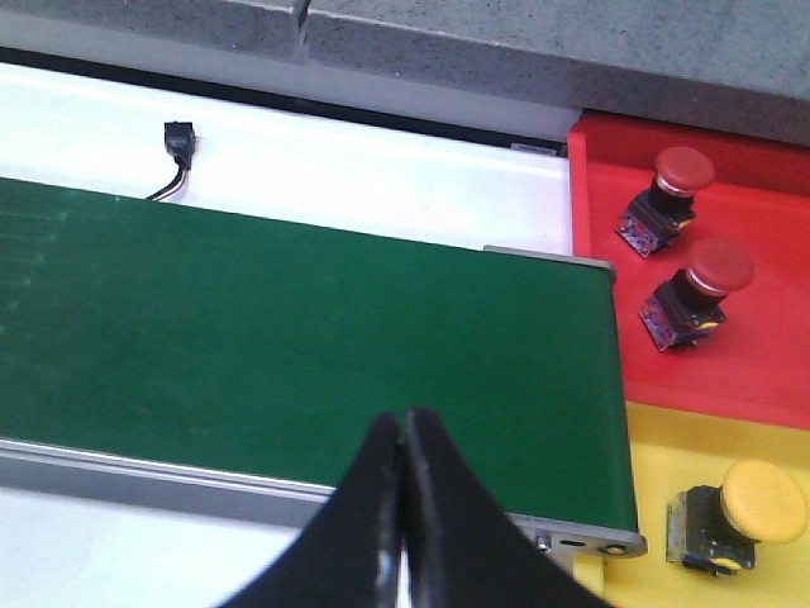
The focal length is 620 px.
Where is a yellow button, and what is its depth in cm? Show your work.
Position in the image: (763, 503)
Edges: (757, 538), (773, 465)
Apparent size = √((773 − 757)² + (538 − 465)²) = 75 px
Real size ≈ 3.6 cm
Distance = focal length × real size ÷ apparent size = 620 × 3.6 ÷ 75 = 29.8 cm
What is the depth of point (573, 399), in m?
0.313
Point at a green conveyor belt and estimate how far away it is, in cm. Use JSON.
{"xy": [172, 335], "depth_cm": 31.2}
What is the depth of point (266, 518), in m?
0.321
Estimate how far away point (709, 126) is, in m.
0.467
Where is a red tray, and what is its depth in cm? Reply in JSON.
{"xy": [749, 373], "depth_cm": 41.0}
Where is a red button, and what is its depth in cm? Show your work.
Position in the image: (681, 165)
Edges: (657, 169), (714, 169)
Apparent size = 714 − 657 = 57 px
Real size ≈ 3.6 cm
Distance = focal length × real size ÷ apparent size = 620 × 3.6 ÷ 57 = 39.2 cm
